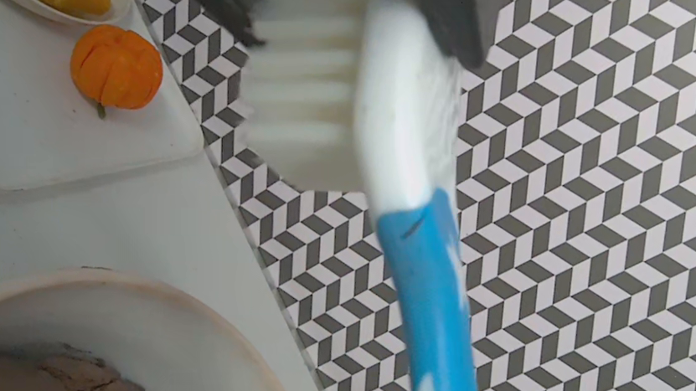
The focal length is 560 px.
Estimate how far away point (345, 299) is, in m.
0.626
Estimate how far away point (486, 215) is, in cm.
57.6
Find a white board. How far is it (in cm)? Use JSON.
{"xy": [68, 134], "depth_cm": 45.8}
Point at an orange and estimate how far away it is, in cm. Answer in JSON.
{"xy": [116, 69], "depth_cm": 47.6}
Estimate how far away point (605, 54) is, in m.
0.525
